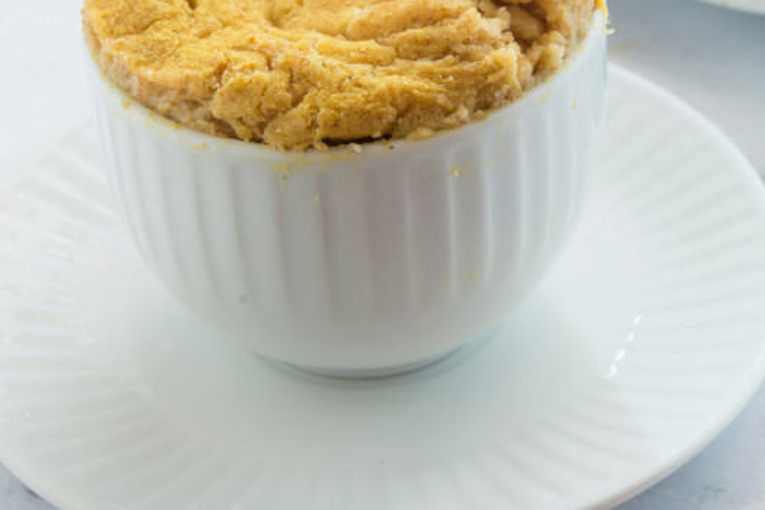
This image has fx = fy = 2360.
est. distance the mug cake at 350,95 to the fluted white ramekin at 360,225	2.3 centimeters
